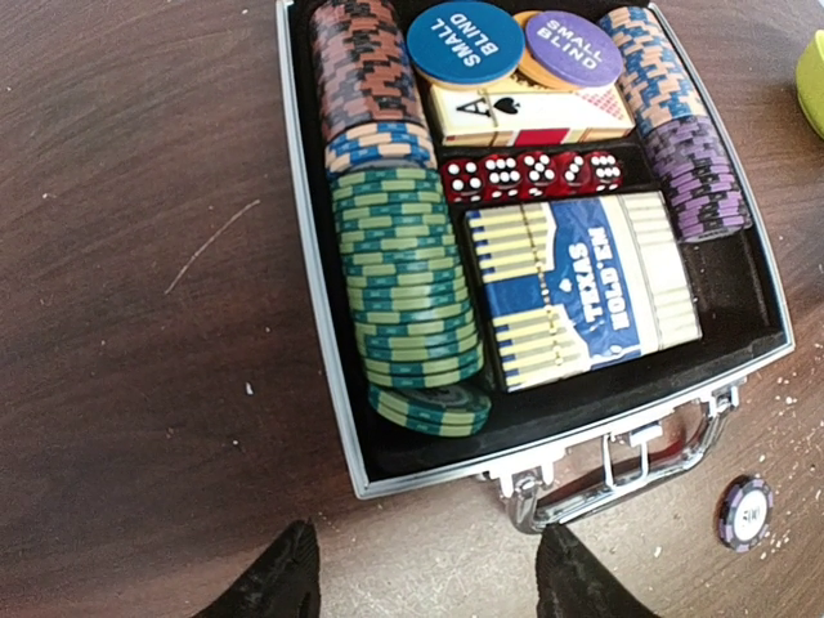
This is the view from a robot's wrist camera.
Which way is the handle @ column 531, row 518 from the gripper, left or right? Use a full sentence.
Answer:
Relative to the end effector, the handle @ column 531, row 518 falls on the right.
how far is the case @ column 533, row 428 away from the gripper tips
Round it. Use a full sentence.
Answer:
The Euclidean distance from the gripper fingertips to the case @ column 533, row 428 is 5 cm.
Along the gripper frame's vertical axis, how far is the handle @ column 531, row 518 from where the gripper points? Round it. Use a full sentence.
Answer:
The TCP, moving up or down in the gripper frame to center on the handle @ column 531, row 518, needs to go 4 cm down.
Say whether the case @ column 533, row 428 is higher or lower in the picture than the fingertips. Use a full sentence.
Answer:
The case @ column 533, row 428 is higher in the picture.
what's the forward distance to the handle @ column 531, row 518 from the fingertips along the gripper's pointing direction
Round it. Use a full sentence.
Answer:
Only counting the approach direction, the handle @ column 531, row 518 is forward of the fingertip plane by 4 cm.
